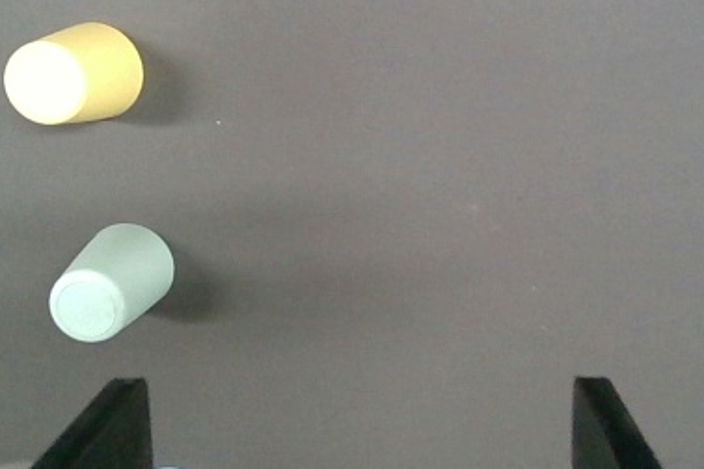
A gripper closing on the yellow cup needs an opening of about 4.0 in.
